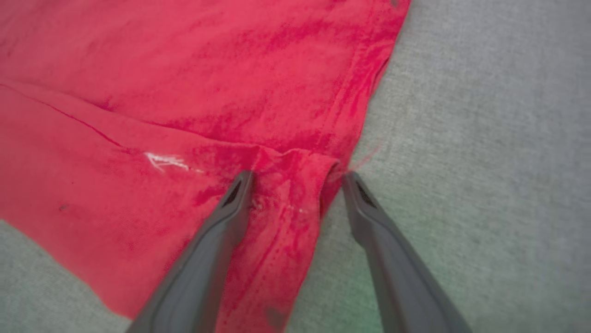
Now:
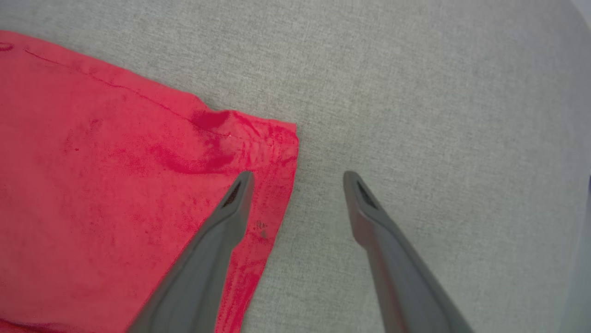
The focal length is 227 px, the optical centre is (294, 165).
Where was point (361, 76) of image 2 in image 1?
[541, 86]
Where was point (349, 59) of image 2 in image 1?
[521, 66]
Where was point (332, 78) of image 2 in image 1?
[503, 86]
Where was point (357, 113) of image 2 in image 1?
[546, 133]
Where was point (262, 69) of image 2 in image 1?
[409, 71]
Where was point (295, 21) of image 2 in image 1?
[444, 22]
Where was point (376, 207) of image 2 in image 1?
on the gripper
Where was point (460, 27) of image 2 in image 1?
out of view
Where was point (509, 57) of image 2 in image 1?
out of view
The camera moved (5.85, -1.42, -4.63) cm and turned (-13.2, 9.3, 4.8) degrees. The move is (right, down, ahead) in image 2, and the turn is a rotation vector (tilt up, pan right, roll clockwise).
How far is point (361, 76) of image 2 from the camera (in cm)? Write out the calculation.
In image 1: (541, 86)
Lens distortion: too large to triangulate
Depth ≈ 16.6 cm
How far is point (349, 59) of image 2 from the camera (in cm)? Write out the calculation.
In image 1: (521, 66)
Lens distortion: too large to triangulate
Depth ≈ 16.6 cm
